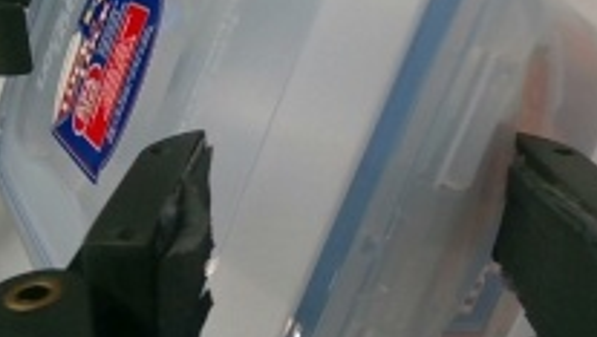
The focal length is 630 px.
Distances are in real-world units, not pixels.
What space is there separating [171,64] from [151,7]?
2.3 cm

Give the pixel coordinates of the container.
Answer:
(298, 18)

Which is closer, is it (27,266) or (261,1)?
(261,1)

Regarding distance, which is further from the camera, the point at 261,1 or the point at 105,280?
the point at 261,1

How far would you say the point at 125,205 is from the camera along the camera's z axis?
0.079 m

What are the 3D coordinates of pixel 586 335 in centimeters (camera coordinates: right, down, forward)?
(3.3, 1.9, 7.2)

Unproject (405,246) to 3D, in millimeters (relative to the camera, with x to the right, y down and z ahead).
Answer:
(15, 11, 86)

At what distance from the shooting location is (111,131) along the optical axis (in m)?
0.173

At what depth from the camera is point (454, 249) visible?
9.3cm

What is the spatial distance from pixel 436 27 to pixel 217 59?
0.077 m

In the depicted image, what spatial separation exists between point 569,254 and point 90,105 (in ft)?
0.487

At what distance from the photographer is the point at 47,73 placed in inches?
8.42

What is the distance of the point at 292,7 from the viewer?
0.128 metres

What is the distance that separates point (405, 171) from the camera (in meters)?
0.090

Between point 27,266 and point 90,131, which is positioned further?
point 27,266

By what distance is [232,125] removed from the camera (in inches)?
5.31

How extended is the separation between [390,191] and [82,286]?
1.79 inches

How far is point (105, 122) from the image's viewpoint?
0.177m
